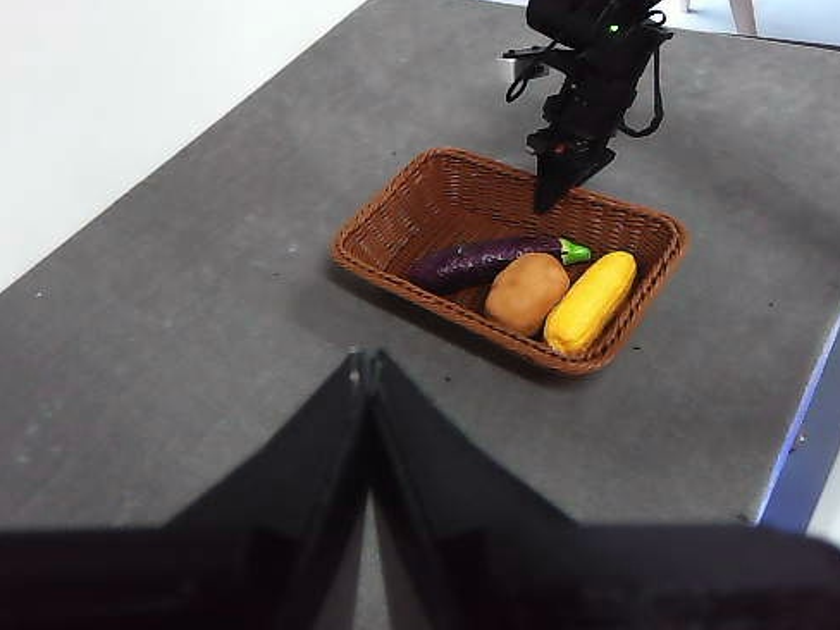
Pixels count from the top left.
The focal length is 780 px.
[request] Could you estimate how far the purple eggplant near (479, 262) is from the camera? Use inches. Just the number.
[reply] 29
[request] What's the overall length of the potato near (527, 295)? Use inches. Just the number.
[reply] 3
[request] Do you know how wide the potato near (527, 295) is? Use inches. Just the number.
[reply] 2
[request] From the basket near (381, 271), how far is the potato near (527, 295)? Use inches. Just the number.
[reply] 6
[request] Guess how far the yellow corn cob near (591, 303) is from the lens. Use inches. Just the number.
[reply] 26
